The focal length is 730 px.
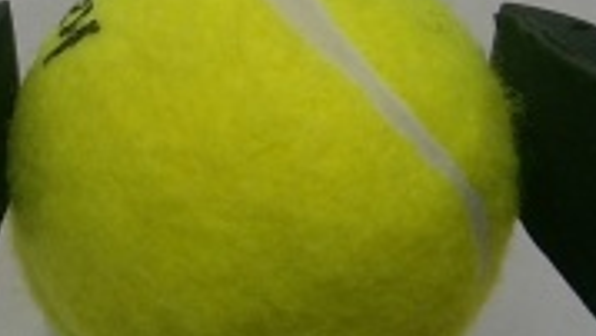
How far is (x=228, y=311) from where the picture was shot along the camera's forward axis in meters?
0.068

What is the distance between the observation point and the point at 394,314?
0.073 meters

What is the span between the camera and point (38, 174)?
0.076m

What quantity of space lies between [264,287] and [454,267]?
0.020m

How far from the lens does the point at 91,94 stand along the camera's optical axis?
7.2cm

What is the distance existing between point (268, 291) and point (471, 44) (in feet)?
0.118

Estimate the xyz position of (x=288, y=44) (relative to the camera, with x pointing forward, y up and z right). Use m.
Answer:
(0.068, 0.012, -0.001)

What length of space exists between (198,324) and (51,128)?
26 mm

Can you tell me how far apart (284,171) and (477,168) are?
0.073ft

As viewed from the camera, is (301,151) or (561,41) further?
(561,41)

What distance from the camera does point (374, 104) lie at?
6.8cm

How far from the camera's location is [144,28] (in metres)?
0.072

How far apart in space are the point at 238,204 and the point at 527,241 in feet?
0.420

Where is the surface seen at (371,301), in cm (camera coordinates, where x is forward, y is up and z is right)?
(7.1, -1.2, 0.7)

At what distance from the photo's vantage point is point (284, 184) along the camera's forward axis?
0.066 metres

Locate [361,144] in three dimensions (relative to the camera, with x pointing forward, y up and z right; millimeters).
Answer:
(68, 2, 6)

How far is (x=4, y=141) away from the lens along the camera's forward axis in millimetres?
89

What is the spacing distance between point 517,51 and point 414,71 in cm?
3.5

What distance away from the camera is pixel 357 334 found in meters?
0.072

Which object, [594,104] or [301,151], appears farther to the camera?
[594,104]
